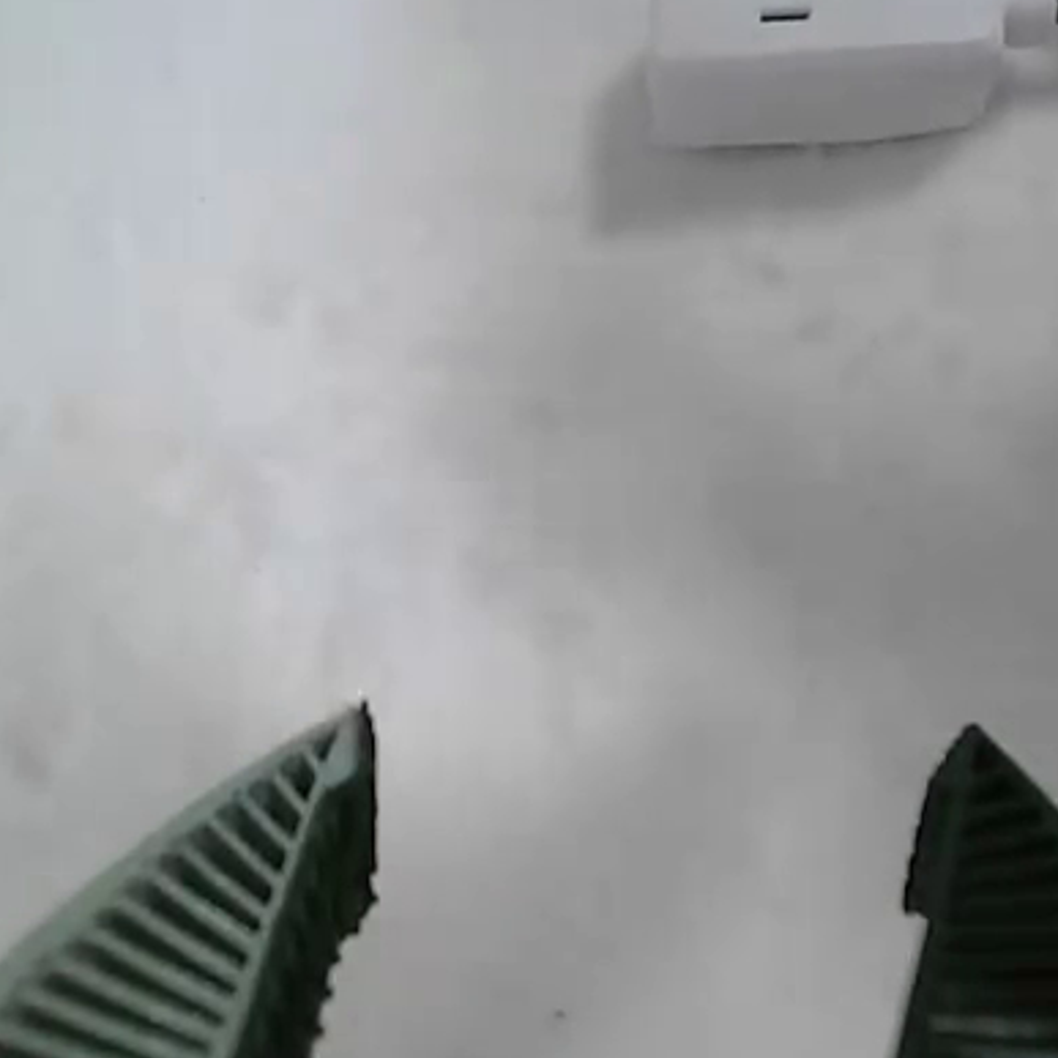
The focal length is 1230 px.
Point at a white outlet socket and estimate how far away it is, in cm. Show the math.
Position in the image: (829, 20)
Edge pixels: (652, 30), (1007, 15)
Span in pixels = sqrt((1007 - 652)^2 + (30 - 15)^2) = 355 px
Real span ≈ 4.8 cm
Distance = focal length * real span / span in pixels = 1230 * 4.8 / 355 = 16.6 cm
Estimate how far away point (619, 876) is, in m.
0.165
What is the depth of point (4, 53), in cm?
25.7
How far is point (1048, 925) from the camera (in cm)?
9.5
